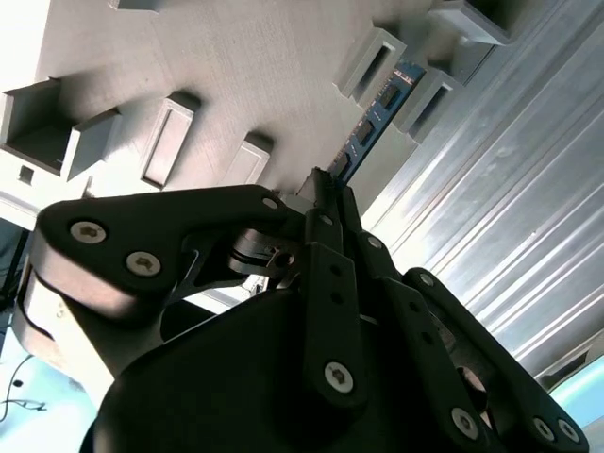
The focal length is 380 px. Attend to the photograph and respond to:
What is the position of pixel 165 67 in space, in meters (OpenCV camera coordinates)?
(-0.073, -0.084, 0.201)

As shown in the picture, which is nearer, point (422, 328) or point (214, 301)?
point (422, 328)

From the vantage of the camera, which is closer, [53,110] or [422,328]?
[422,328]

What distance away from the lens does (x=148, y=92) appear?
208 millimetres

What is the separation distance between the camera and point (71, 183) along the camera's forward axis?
0.805 ft

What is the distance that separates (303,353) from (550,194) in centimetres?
24.2

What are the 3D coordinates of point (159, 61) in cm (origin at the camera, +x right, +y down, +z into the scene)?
(-7.6, -8.7, 20.0)

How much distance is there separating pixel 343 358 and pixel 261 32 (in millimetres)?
176

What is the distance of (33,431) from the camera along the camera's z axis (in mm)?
1591

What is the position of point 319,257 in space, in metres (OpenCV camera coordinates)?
(0.005, 0.009, 0.097)

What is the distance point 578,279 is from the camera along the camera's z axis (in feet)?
0.901

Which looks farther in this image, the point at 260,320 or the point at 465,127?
the point at 465,127

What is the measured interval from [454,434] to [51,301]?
0.264 ft

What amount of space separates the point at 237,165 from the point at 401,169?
101 mm

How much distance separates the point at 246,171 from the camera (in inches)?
8.66

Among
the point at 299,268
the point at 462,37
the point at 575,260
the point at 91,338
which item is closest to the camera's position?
the point at 91,338

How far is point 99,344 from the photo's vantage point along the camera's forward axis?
0.227ft

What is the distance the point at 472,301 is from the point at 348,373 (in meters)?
0.254

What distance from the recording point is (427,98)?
184mm

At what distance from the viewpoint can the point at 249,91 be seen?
8.14 inches

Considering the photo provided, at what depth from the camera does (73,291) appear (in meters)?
0.072

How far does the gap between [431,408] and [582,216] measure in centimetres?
24.9

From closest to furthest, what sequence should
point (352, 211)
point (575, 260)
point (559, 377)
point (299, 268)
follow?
point (299, 268) → point (352, 211) → point (575, 260) → point (559, 377)
